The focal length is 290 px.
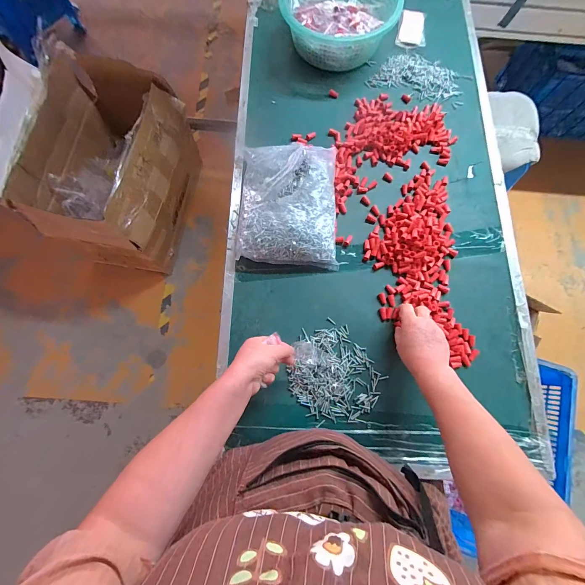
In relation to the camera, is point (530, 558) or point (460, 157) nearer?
point (530, 558)

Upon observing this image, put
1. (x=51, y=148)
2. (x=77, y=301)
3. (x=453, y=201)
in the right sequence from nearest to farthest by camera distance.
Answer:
(x=453, y=201) < (x=51, y=148) < (x=77, y=301)

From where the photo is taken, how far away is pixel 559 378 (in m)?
0.995

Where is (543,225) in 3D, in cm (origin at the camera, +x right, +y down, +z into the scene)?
(118.2, -31.6, 139.0)

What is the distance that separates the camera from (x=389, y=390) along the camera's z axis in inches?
21.43

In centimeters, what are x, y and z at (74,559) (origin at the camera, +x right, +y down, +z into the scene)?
(-17.5, 21.5, 23.7)

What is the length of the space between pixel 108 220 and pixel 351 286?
0.812 metres

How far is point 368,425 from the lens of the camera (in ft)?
1.743

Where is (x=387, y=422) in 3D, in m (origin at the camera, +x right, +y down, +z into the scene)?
(0.172, 0.234, 0.533)

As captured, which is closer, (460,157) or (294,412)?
(294,412)

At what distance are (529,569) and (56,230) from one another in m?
1.462

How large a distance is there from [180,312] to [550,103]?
6.587ft

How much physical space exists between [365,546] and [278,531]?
0.066 m

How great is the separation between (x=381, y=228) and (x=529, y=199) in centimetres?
130.7

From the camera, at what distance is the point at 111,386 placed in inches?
49.95

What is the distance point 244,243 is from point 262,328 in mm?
170

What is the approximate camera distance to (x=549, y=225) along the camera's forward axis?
4.562 ft

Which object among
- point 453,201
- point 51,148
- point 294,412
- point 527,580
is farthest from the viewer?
point 51,148

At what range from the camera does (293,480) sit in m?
0.318

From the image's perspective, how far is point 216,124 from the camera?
157.4cm

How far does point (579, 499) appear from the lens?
123.2cm

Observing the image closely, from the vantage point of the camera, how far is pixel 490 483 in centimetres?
30.8
